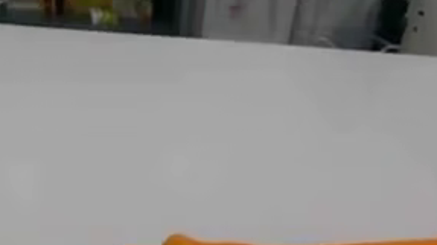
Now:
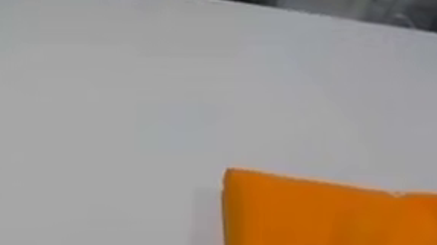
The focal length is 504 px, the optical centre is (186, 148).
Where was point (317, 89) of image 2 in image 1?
[153, 104]
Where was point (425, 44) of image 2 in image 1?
[283, 57]
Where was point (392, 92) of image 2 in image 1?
[231, 102]
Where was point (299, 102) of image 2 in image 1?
[128, 118]
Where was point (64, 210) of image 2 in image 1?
out of view
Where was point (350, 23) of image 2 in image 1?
[213, 43]
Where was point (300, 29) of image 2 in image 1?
[158, 52]
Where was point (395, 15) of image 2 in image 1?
[318, 38]
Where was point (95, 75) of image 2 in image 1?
out of view
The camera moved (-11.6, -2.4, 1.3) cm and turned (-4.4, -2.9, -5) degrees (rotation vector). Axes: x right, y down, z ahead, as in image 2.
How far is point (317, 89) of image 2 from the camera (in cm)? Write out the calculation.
Same point in image 1: (153, 104)
Lens distortion: small
With the camera's turn undone = (153, 104) rotated by (4.4, 2.9, 5) degrees = (184, 63)
Parallax in x = 184 - 317 = -133 px
Pixels from centre = 184 - 186 = -2 px
Depth = (focal length * move right - pixels from centre * move ahead) / parallax = (504 * (-11.6) - (-2) * 1.3) / (-133) = (-5846.4 - (-2.6)) / (-133) = -5843.8 / (-133) = 43.9 cm
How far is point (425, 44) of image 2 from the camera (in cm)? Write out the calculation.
Same point in image 1: (283, 57)
Lens distortion: small
With the camera's turn undone = (283, 57) rotated by (4.4, 2.9, 5) degrees = (321, 25)
Parallax in x = 321 - 425 = -104 px
Pixels from centre = 321 - 186 = 135 px
Depth = (focal length * move right - pixels from centre * move ahead) / parallax = (504 * (-11.6) - 135 * 1.3) / (-104) = (-5846.4 - 175.5) / (-104) = -6021.9 / (-104) = 57.9 cm
